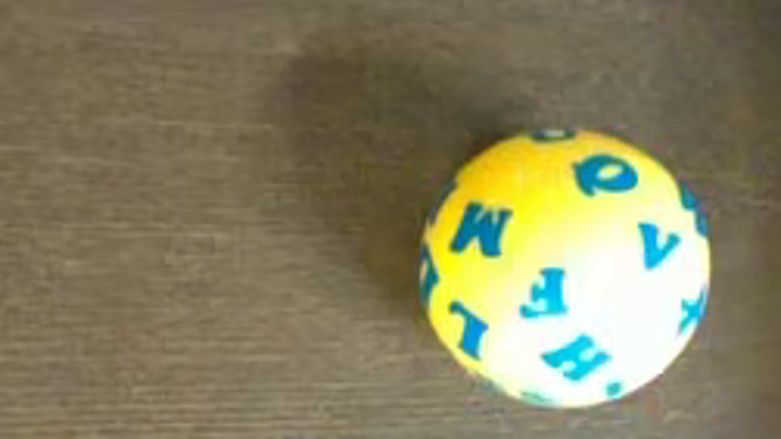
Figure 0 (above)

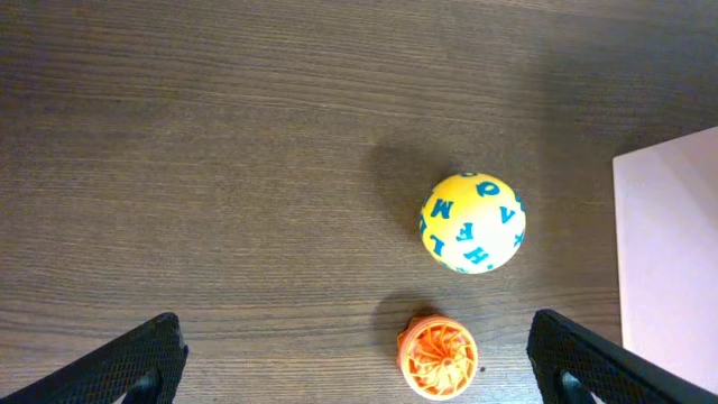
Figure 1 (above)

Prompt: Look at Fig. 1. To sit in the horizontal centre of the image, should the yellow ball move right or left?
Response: Left

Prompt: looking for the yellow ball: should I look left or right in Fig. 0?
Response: Right

